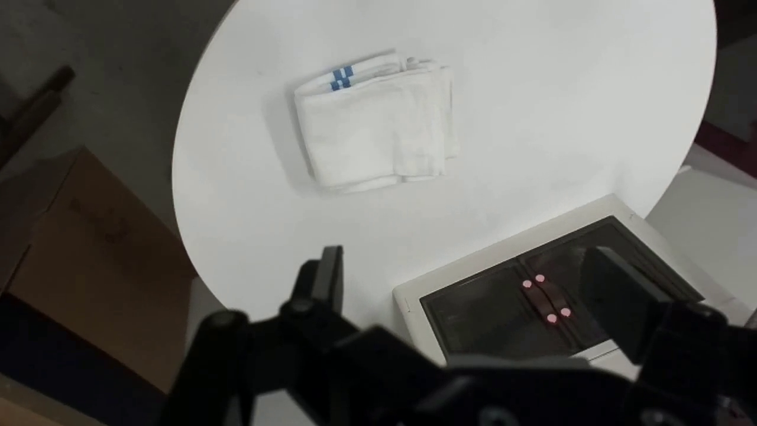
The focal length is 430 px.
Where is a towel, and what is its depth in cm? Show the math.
Position in the image: (374, 107)
Edge pixels: (368, 59), (390, 184)
Size in pixels = sqrt((390 - 368)**2 + (184 - 59)**2) = 127 px
True size ~ 16.6 cm
Depth = focal length * true size / size in pixels = 430 * 16.6 / 127 = 56.2 cm
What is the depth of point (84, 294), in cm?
100.8
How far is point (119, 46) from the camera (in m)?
1.13
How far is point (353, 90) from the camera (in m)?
0.51
